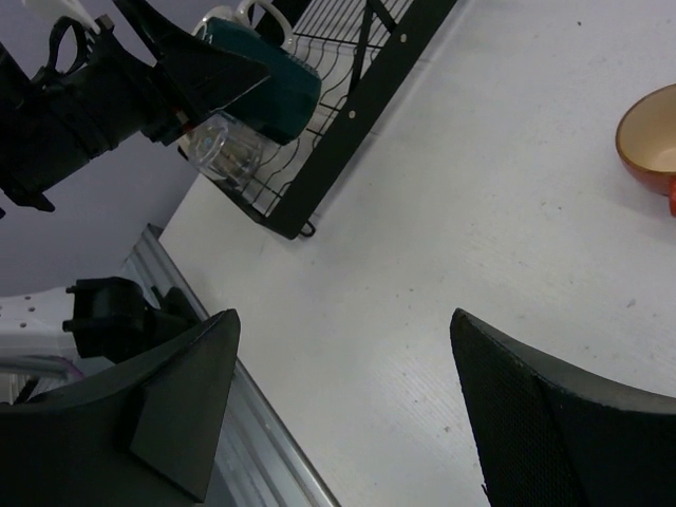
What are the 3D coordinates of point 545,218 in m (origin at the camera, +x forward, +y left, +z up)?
(0.332, -0.160, 0.034)

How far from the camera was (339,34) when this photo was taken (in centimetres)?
59.0

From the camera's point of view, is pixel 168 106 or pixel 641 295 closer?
pixel 641 295

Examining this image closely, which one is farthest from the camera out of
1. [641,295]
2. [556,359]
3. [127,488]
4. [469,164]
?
[469,164]

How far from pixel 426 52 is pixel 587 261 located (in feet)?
1.009

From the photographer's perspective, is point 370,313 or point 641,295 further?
point 370,313

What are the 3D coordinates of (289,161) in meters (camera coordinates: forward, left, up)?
(0.530, 0.072, 0.126)

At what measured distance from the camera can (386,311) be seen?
392 millimetres

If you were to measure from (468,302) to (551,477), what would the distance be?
0.919 ft

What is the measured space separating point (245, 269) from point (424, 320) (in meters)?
0.268

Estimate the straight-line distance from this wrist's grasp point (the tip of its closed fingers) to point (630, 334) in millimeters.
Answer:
228

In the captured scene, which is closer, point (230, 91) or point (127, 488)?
point (127, 488)

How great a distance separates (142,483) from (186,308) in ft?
1.699

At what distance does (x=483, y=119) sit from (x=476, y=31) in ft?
0.387

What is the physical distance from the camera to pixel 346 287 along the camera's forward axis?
42.9 centimetres

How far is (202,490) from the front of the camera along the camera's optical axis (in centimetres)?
11.0

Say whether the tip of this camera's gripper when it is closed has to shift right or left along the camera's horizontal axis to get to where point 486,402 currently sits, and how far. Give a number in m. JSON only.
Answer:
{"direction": "right", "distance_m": 0.038}

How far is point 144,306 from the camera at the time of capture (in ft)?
1.601

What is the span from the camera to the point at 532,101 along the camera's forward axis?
372 mm

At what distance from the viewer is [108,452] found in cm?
6.7

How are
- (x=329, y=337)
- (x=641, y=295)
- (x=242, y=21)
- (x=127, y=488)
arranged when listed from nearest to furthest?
(x=127, y=488), (x=641, y=295), (x=329, y=337), (x=242, y=21)

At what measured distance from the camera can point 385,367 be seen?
0.372 m

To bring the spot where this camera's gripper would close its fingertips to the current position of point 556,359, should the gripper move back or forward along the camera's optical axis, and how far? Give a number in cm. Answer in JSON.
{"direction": "back", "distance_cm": 5.5}

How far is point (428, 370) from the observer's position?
1.139ft

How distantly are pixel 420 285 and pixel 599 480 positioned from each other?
1.041 feet

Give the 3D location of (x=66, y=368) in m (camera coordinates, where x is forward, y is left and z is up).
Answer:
(0.671, 0.458, -0.176)

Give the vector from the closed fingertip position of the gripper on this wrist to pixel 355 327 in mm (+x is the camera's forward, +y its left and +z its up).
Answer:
(256, -10, -48)
